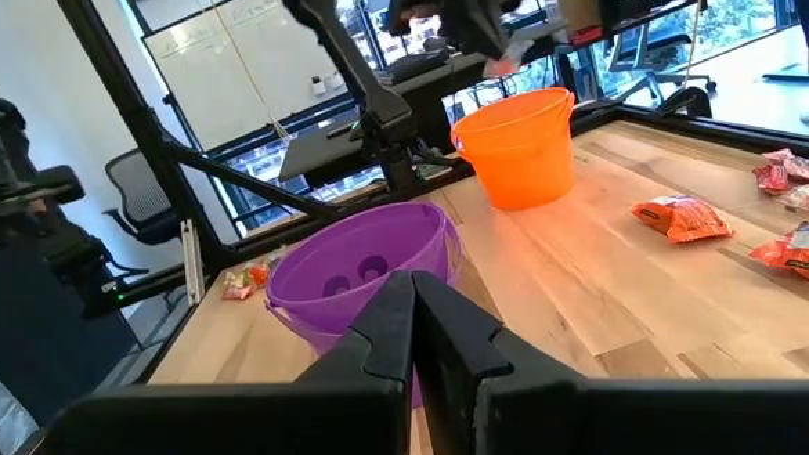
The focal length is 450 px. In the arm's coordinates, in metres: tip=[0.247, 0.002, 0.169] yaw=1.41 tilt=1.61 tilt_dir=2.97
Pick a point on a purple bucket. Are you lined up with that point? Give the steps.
Purple bucket: pixel (328, 278)
Going straight down, the gripper lands: below the picture
Gap right in the picture ≈ -0.098 m
Gap up in the picture ≈ 0.269 m
Picture right, in the arm's axes = (cos(yaw), sin(yaw)) = (cos(1.41), sin(1.41)) = (0.160, 0.987)
Picture up, in the arm's axes = (-sin(yaw), cos(yaw)) = (-0.987, 0.160)
Move = gap right * picture right + gap up * picture up = -0.098 * (0.160, 0.987) + 0.269 * (-0.987, 0.160) = (-0.281, -0.054) m
Goal = tip + move = (0.247, 0.002) + (-0.281, -0.054) = (-0.034, -0.052) m
Length of the move = sqrt((-0.281)^2 + (-0.054)^2) = 0.286 m
Lined up (within 0.02 m)? 0.286 >= 0.02, so no
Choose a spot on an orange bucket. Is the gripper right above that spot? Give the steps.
Orange bucket: pixel (519, 154)
Going straight down, the gripper lands: below the picture
Gap right in the picture ≈ 0.124 m
Gap up in the picture ≈ 0.419 m
Picture right, in the arm's axes = (cos(yaw), sin(yaw)) = (cos(1.41), sin(1.41)) = (0.160, 0.987)
Picture up, in the arm's axes = (-sin(yaw), cos(yaw)) = (-0.987, 0.160)
Move = gap right * picture right + gap up * picture up = 0.124 * (0.160, 0.987) + 0.419 * (-0.987, 0.160) = (-0.394, 0.189) m
Goal = tip + move = (0.247, 0.002) + (-0.394, 0.189) = (-0.147, 0.191) m
Length of the move = sqrt((-0.394)^2 + 0.189^2) = 0.437 m
Lined up (within 0.02 m)? 0.437 >= 0.02, so no
